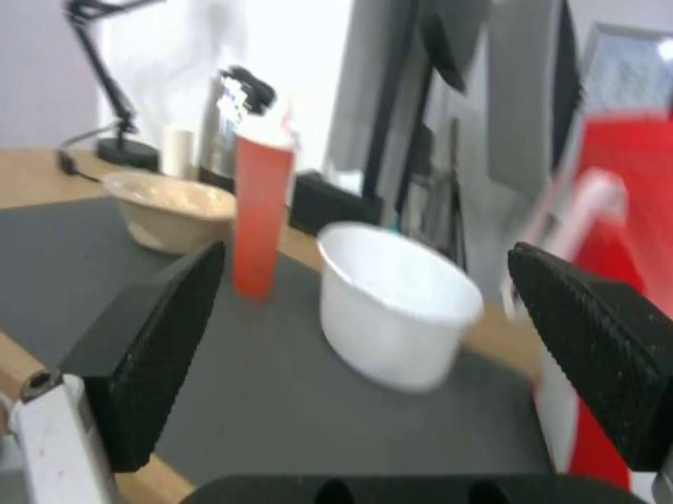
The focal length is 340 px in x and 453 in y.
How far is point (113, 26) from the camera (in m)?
1.069
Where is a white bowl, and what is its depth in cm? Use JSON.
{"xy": [414, 334], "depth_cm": 38.7}
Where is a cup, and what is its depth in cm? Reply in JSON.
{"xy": [265, 148], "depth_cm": 42.9}
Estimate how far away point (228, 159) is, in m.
0.831
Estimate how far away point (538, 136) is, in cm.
152.1
